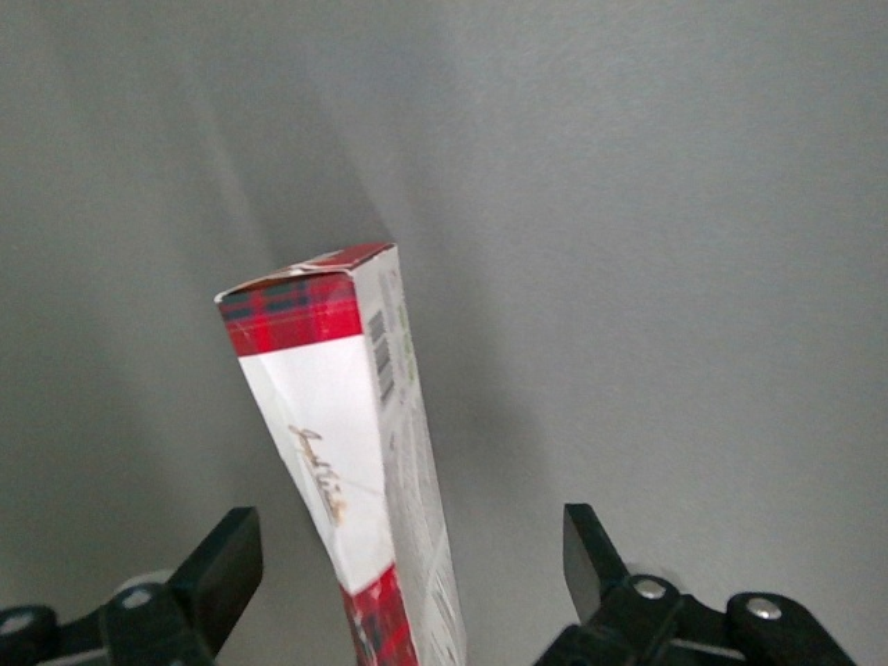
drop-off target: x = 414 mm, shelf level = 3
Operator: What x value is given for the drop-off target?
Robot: The drop-off target's x value is 414 mm.
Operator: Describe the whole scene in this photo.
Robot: A long white box with red plaid bands stands out against a plain grey surface. Two black gripper fingers with metal screws reach in from the bottom corners, one on each side of it. The lighting is dim, with soft shadows on the grey background.
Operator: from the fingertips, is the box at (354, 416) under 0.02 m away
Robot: No
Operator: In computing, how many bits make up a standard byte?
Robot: Eight bits
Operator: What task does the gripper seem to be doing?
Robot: Reaching to grasp an item
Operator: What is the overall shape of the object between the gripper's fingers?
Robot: A long rectangular box
